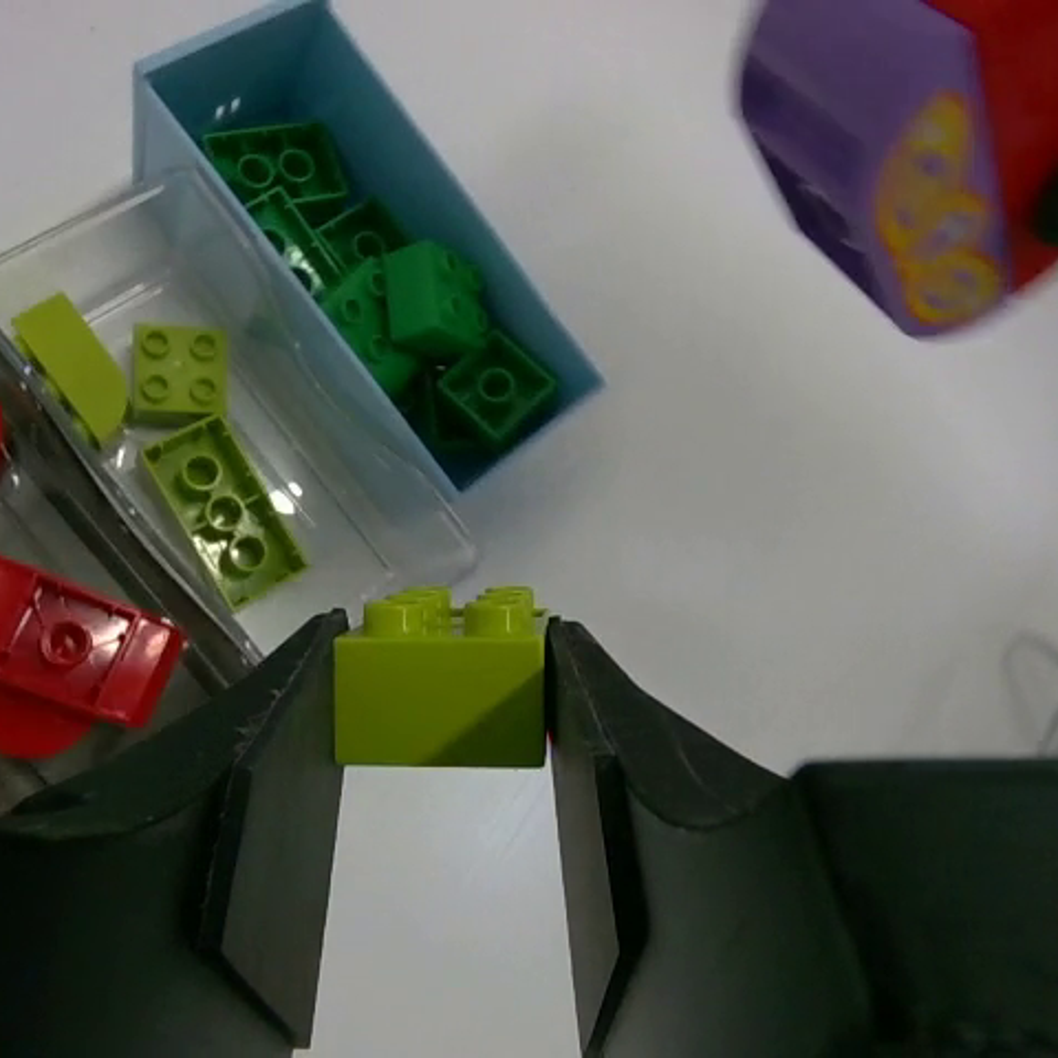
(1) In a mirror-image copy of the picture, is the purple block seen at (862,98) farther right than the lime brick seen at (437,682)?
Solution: no
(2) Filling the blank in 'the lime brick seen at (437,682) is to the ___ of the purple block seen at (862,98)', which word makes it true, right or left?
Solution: left
